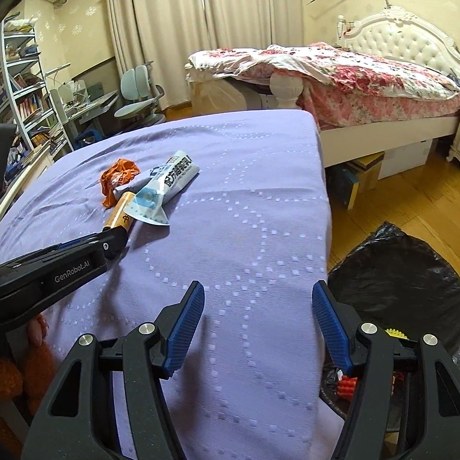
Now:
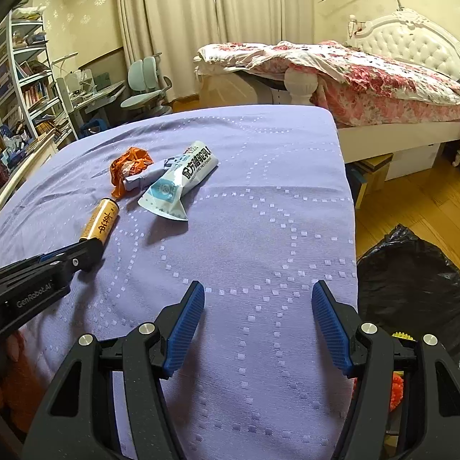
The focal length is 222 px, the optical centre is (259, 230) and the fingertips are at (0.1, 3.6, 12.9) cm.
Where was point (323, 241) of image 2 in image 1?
[292, 238]
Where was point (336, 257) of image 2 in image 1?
[303, 254]
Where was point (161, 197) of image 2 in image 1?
[145, 204]
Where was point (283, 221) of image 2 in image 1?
[254, 221]
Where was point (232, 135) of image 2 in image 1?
[214, 143]
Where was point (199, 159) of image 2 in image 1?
[180, 168]
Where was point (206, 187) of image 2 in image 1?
[187, 194]
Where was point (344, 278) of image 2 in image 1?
[311, 272]
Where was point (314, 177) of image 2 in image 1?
[289, 178]
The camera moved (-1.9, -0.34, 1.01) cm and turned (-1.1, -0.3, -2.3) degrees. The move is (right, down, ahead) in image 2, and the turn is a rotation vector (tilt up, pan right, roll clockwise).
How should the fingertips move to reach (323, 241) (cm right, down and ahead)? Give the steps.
In image 1: (292, 238)
Lens distortion: too large to triangulate
Depth by eye ≈ 14.4 cm
Right of the camera = (x − centre x) × depth ÷ focal length = (323 − 259) × 14.4 ÷ 222 = 4.2 cm
Down from the camera = (y − centre y) × depth ÷ focal length = (241 − 230) × 14.4 ÷ 222 = 0.7 cm
From the fingertips = (right, down, depth) − fingertips = (4.2, 0.7, 14.4) − (0.1, 3.6, 12.9) = (4.1, -2.9, 1.5) cm
Between the fingers? no
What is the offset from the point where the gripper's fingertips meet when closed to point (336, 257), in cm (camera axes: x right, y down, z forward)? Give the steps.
In image 1: (303, 254)
Lens distortion: too large to triangulate
Depth by eye ≈ 13.5 cm
Right of the camera ≈ 4.9 cm
Down from the camera ≈ 1.7 cm
From the fingertips = (right, down, depth) − fingertips = (4.9, 1.7, 13.5) − (0.1, 3.6, 12.9) = (4.8, -1.9, 0.6) cm
Between the fingers? maybe
